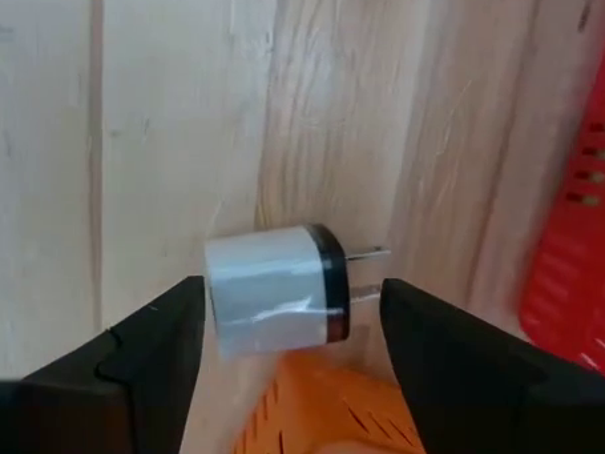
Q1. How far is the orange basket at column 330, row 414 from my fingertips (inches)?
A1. 1.3 in.

